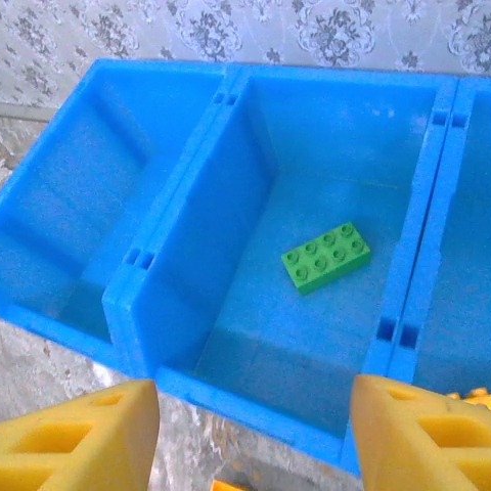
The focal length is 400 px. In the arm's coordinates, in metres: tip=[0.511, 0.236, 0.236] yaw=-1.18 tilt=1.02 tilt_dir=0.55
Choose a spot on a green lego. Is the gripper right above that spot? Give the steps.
Green lego: at (339, 251)
Spot straight below the gripper: (325, 452)
Offset right in the image ≈ 0.023 m
Offset up in the image ≈ 0.141 m
Image right, in the arm's axes = (cos(yaw), sin(yaw)) = (cos(-1.18), sin(-1.18)) = (0.381, -0.925)
Image up, in the arm's axes = (-sin(yaw), cos(yaw)) = (0.925, 0.381)
Move = offset right × image right + offset up × image up = 0.023 × (0.381, -0.925) + 0.141 × (0.925, 0.381) = (0.139, 0.032) m
Target = tip + move = (0.511, 0.236) + (0.139, 0.032) = (0.650, 0.268) m
Length of the move = √(0.139² + 0.032²) = 0.143 m
Lined up (within 0.02 m)? 0.143 ≥ 0.02, so no
